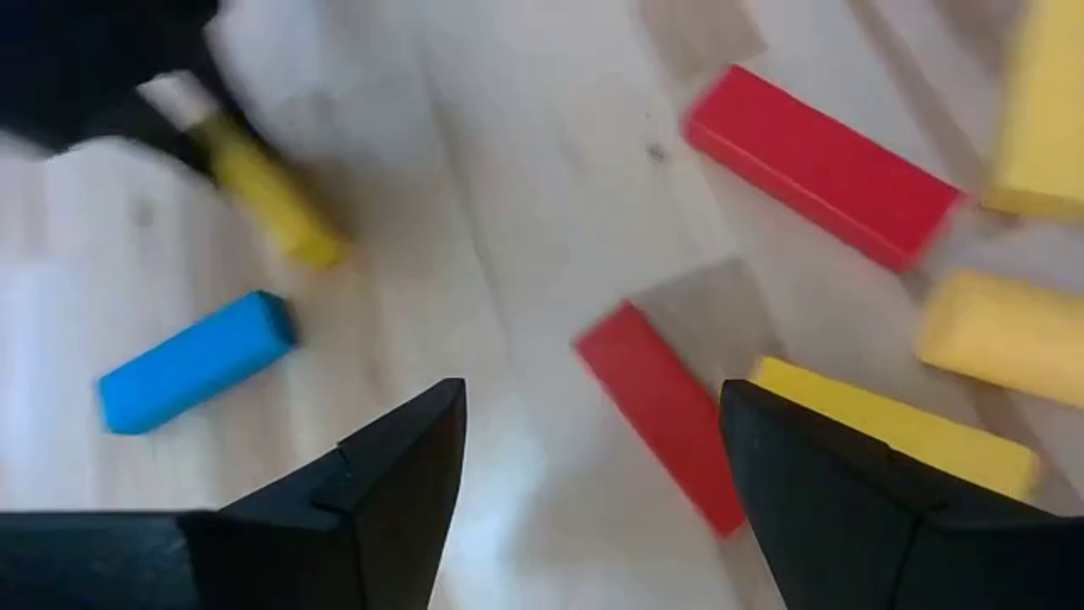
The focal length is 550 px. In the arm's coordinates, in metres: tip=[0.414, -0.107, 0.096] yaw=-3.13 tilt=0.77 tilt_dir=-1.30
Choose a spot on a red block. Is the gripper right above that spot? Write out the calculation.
Red block: pixel (666, 412)
Spot straight below the gripper: (636, 456)
Gap right in the image: about 0.011 m
Gap up in the image: about 0.011 m
Image right, in the arm's axes = (cos(yaw), sin(yaw)) = (cos(-3.13), sin(-3.13)) = (-1.000, -0.012)
Image up, in the arm's axes = (-sin(yaw), cos(yaw)) = (0.012, -1.000)
Move = gap right * image right + gap up * image up = 0.011 * (-1.000, -0.012) + 0.011 * (0.012, -1.000) = (-0.011, -0.011) m
Goal = tip + move = (0.414, -0.107) + (-0.011, -0.011) = (0.403, -0.118) m
Distance to move = sqrt((-0.011)^2 + (-0.011)^2) = 0.016 m
Lined up (within 0.02 m)? 0.016 < 0.02, so yes
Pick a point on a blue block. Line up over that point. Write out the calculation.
Blue block: pixel (193, 360)
Spot straight below the gripper: (636, 456)
Gap right in the image: about -0.161 m
Gap up in the image: about 0.037 m
Image right, in the arm's axes = (cos(yaw), sin(yaw)) = (cos(-3.13), sin(-3.13)) = (-1.000, -0.012)
Image up, in the arm's axes = (-sin(yaw), cos(yaw)) = (0.012, -1.000)
Move = gap right * image right + gap up * image up = -0.161 * (-1.000, -0.012) + 0.037 * (0.012, -1.000) = (0.161, -0.035) m
Goal = tip + move = (0.414, -0.107) + (0.161, -0.035) = (0.575, -0.142) m
Distance to move = sqrt(0.161^2 + (-0.035)^2) = 0.165 m
Lined up to begin with (within 0.02 m)? 0.165 >= 0.02, so no
